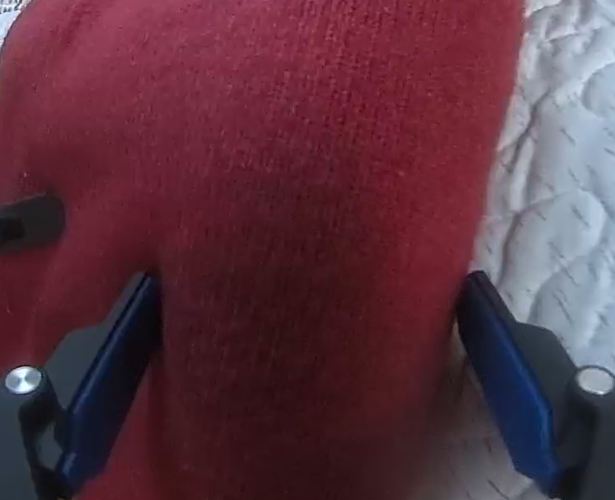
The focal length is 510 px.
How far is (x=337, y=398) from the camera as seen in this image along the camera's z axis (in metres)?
0.099

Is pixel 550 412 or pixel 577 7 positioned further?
pixel 577 7

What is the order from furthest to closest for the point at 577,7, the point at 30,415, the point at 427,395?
the point at 577,7 → the point at 427,395 → the point at 30,415

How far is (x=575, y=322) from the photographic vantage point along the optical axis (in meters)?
0.112

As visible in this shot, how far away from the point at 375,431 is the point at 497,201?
69mm

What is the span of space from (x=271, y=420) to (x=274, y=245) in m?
0.036

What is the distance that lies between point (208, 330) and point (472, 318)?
57 millimetres

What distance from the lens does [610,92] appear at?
0.393 ft

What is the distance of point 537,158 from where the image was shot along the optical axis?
0.126 metres

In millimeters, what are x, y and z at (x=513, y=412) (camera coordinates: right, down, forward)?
(38, 32, 87)

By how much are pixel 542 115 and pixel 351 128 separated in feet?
0.231

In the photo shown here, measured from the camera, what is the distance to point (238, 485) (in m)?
0.102

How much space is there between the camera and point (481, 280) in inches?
4.43

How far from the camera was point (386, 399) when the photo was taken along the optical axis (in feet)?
0.341

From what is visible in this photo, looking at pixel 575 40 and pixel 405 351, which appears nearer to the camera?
pixel 405 351

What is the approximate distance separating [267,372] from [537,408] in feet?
0.167

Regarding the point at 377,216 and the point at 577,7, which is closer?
the point at 377,216

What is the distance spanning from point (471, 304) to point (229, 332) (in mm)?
53

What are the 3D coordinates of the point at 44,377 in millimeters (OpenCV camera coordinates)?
(-45, 24, 78)

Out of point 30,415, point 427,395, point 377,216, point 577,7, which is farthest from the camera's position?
point 577,7

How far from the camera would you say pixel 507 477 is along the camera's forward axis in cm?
11.7

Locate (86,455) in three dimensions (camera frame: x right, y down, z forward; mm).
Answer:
(-37, 37, 76)

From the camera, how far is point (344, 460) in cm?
10.3
